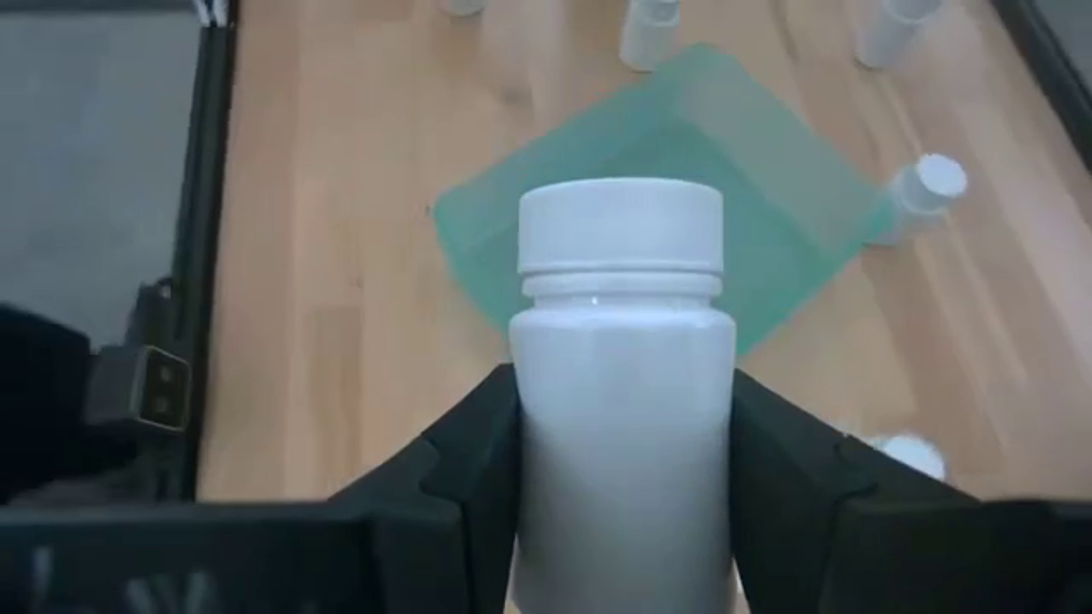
Reading the picture downward from its upper edge, which comes last, the cap located at (x=621, y=229) or the white pill bottle located at (x=623, y=393)?
Answer:
The white pill bottle
After applying np.flipud to the image, which would appear lower, the white pill bottle located at (x=623, y=393) or the cap located at (x=621, y=229)?
Answer:
The cap
